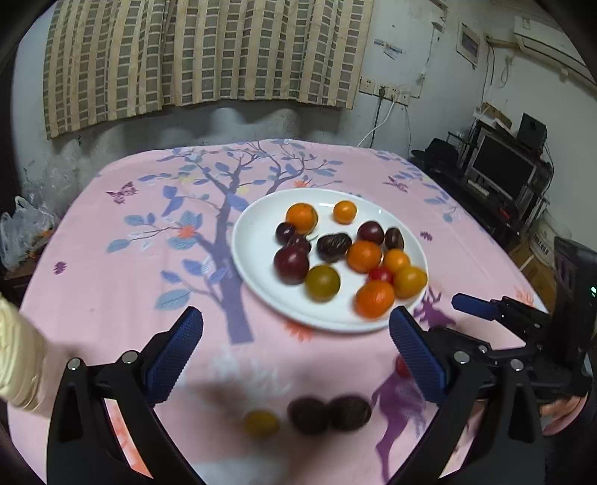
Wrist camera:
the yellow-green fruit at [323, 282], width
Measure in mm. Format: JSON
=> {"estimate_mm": 38}
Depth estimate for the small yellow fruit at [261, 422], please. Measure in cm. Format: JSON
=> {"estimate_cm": 13.4}
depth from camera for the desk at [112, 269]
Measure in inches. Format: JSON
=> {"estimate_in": 8.9}
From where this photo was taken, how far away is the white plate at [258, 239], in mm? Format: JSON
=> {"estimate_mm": 298}
